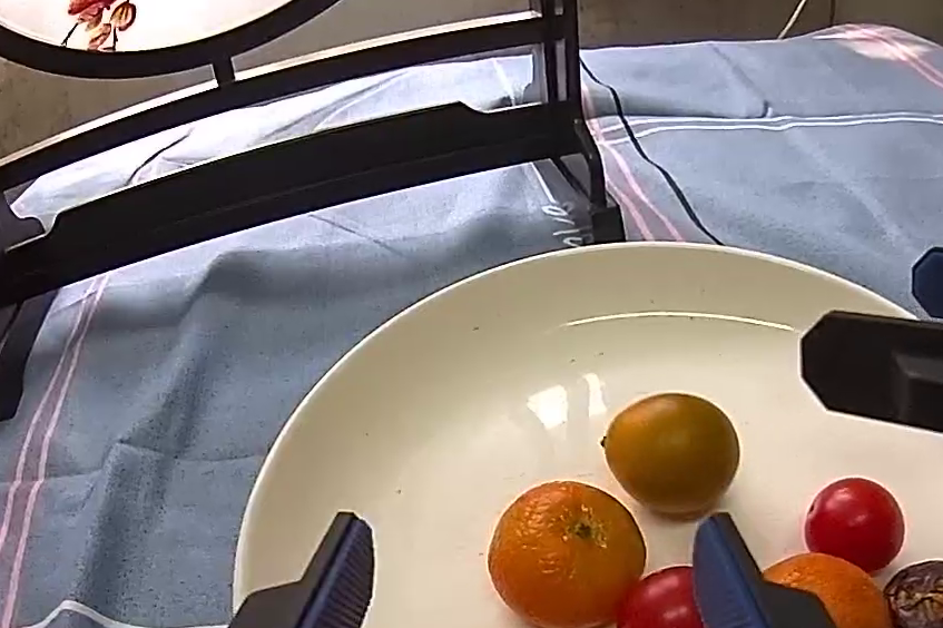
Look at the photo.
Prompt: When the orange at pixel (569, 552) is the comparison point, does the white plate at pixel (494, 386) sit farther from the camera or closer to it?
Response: farther

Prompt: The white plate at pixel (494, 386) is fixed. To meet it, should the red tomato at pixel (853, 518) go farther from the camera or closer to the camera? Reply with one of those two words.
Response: farther

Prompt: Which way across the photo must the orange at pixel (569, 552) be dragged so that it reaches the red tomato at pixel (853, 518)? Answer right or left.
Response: right

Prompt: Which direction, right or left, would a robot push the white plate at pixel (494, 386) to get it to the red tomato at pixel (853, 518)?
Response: right

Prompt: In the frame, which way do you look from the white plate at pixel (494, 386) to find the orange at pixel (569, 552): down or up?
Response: down

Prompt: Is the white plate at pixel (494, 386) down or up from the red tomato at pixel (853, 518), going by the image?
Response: up

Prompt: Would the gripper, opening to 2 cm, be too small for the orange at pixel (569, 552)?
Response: yes

